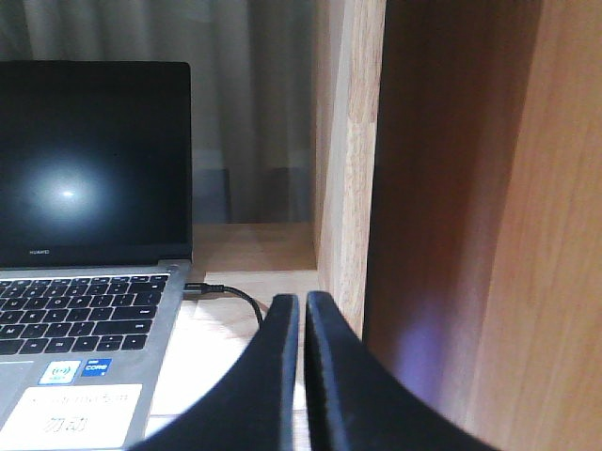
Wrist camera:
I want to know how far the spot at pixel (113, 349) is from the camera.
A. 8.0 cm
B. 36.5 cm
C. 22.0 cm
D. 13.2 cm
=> B
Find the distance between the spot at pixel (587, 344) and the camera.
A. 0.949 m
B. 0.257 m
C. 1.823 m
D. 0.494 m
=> B
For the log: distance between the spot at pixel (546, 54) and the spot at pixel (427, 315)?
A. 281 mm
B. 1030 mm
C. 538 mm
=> A
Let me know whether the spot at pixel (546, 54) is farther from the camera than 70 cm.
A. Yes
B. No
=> B
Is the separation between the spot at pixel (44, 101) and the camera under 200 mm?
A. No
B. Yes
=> A
